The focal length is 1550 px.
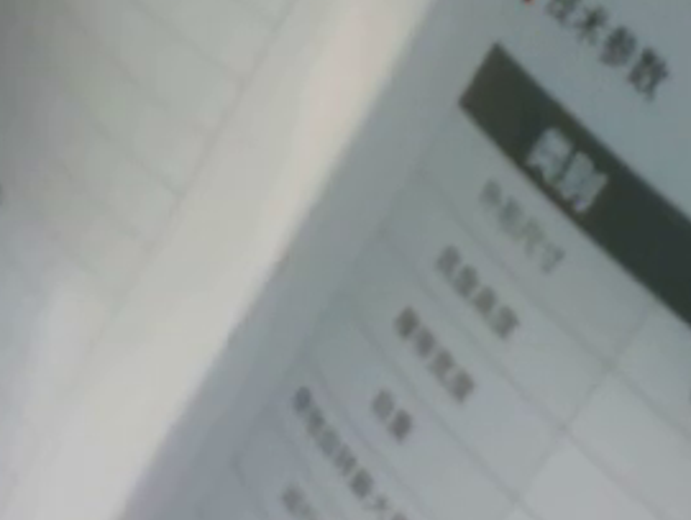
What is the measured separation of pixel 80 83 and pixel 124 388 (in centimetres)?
3.8

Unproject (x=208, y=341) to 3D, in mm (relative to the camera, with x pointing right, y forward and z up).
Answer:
(-17, 188, -10)

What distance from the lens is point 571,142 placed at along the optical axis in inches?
6.31

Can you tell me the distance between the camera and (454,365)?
16.9 centimetres

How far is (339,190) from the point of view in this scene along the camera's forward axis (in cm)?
17.7

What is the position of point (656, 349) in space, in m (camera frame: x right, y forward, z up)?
(0.031, 0.153, -0.009)

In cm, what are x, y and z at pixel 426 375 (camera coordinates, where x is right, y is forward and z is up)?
(0.9, 17.1, -1.3)

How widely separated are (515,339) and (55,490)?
7.4cm

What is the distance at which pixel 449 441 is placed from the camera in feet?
0.551

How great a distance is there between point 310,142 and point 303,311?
2.0 cm

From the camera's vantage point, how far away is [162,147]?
0.614 feet

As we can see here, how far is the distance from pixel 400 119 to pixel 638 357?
0.128ft

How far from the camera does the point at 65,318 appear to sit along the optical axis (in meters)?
0.201

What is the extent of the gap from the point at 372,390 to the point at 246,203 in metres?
0.027

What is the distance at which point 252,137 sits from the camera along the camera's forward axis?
180 mm

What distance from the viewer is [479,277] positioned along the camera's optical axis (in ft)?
0.548

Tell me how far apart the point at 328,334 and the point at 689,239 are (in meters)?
0.048

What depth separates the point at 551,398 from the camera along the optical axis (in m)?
0.160
